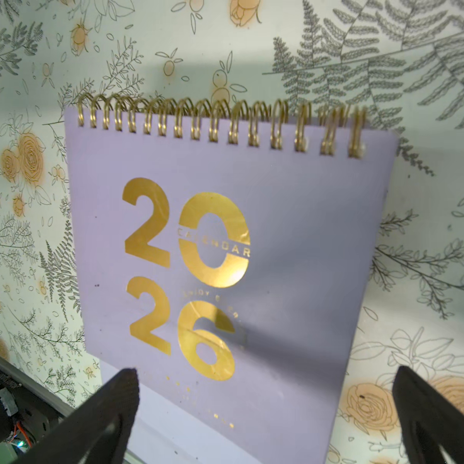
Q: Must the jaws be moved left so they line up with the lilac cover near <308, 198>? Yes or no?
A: no
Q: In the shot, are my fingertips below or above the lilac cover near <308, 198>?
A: below
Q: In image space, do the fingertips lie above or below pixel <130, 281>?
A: below
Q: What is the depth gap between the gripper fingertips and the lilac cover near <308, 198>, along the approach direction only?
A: 0.023 m
